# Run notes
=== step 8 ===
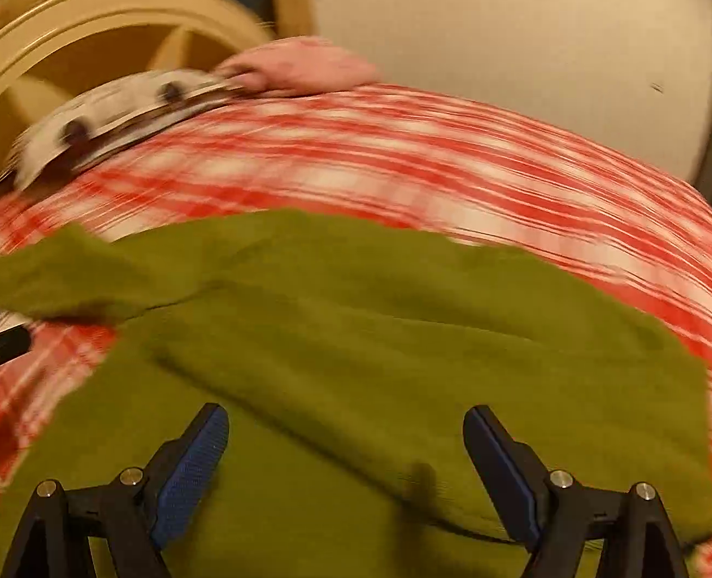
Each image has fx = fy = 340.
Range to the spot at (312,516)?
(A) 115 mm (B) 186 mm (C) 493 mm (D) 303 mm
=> (A) 115 mm
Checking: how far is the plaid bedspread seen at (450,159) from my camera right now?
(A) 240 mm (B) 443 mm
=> (B) 443 mm
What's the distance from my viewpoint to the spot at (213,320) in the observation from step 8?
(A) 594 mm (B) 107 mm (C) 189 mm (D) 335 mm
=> (C) 189 mm
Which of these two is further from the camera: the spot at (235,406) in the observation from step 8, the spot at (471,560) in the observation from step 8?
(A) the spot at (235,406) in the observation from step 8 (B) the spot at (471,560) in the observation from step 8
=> (A) the spot at (235,406) in the observation from step 8
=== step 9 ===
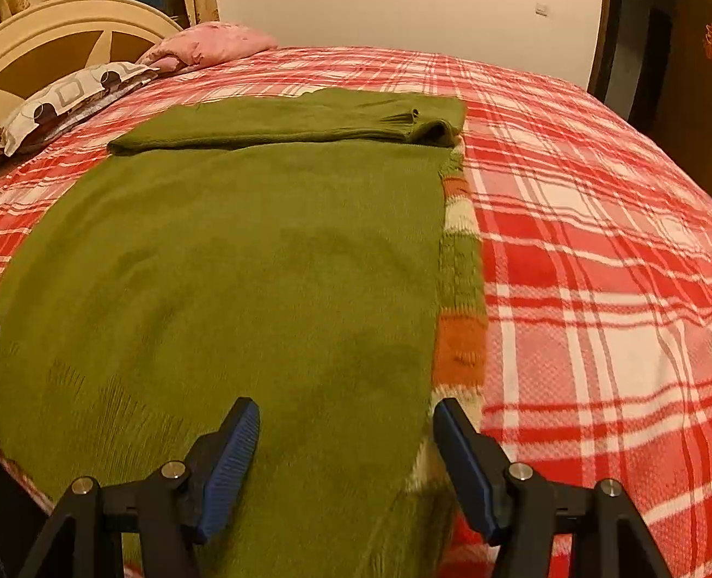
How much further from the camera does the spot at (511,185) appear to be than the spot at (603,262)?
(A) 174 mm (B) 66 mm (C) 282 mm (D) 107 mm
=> (B) 66 mm
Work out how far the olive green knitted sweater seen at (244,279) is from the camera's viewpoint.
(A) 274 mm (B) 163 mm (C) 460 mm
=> (B) 163 mm
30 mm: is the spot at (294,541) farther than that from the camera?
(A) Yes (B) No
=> (A) Yes
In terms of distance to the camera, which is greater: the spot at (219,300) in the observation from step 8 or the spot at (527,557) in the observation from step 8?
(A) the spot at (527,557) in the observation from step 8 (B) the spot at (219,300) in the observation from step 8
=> (B) the spot at (219,300) in the observation from step 8
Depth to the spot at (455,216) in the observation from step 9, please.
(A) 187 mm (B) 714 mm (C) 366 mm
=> (A) 187 mm
